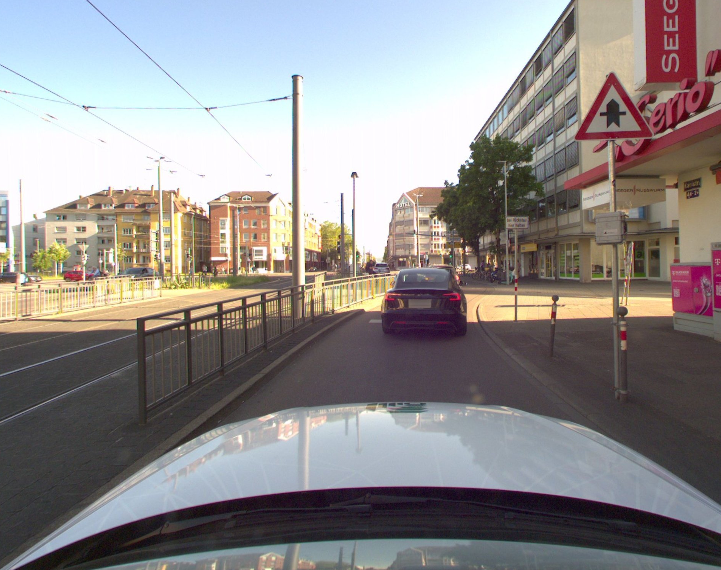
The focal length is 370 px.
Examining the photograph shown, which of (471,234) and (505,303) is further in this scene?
(471,234)

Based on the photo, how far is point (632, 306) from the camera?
1123 cm

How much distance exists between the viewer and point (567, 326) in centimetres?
810

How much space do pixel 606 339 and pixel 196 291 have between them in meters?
20.7

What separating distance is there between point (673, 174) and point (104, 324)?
46.3 feet

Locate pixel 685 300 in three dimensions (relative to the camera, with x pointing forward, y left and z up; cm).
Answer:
(685, -650, -30)

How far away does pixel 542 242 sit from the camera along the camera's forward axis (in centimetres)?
2881

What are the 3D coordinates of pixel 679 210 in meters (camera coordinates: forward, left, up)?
(7.23, -6.84, 1.56)

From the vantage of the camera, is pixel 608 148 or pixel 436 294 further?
pixel 436 294

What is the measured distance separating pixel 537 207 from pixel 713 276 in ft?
91.0

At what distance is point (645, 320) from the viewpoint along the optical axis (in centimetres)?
840

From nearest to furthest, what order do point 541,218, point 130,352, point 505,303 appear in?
1. point 130,352
2. point 505,303
3. point 541,218

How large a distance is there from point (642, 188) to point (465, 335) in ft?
16.8

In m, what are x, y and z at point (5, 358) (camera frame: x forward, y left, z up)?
(6.41, 5.55, -1.12)

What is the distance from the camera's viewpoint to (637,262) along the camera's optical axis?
1052 inches

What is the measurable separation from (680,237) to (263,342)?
8.66 metres

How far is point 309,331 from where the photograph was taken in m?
7.96

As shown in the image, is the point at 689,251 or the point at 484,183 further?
the point at 484,183

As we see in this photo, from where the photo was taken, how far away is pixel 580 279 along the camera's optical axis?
2458cm

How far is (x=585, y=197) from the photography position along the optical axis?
852cm

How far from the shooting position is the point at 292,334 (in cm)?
767

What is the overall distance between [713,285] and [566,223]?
74.1 ft

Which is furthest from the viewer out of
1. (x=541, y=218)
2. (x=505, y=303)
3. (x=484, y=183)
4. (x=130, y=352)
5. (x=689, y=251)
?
(x=541, y=218)
